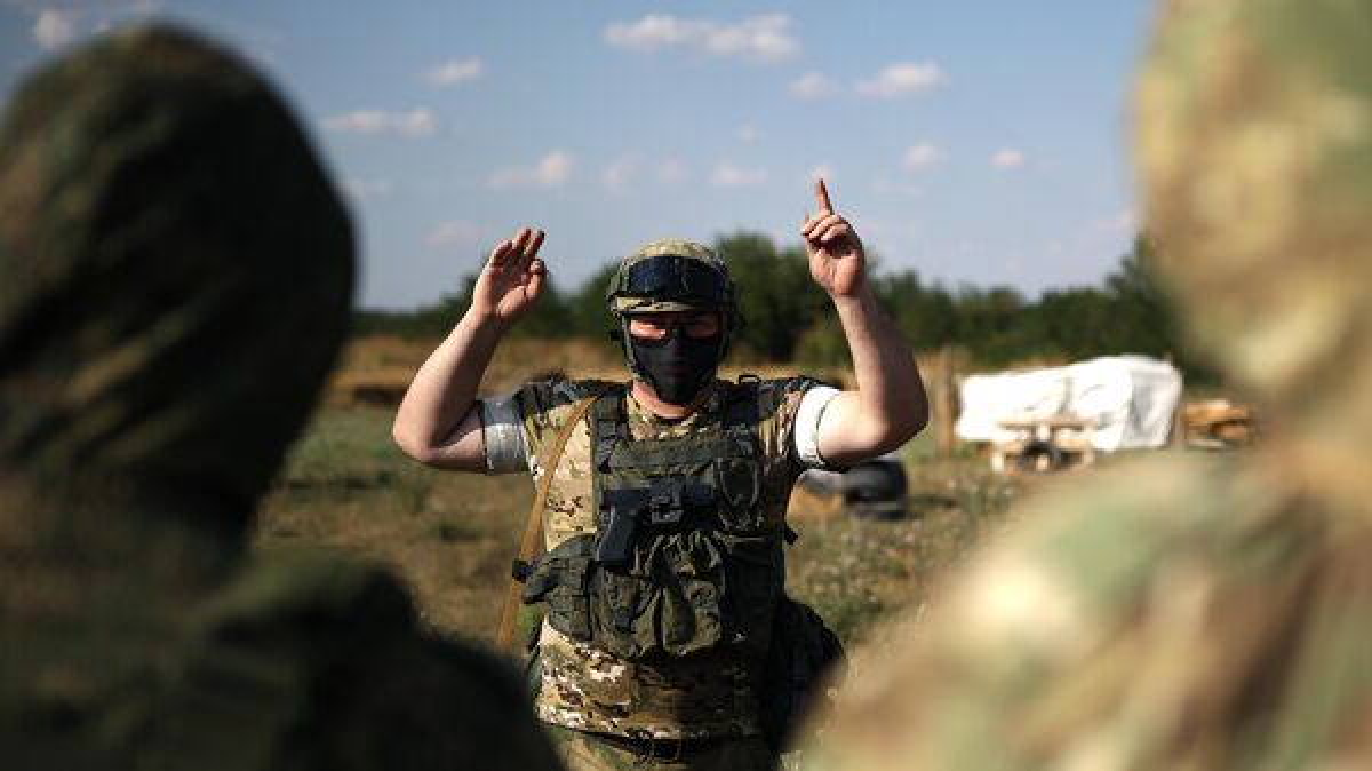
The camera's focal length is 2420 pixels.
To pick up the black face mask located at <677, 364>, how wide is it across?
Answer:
about 0.17 m
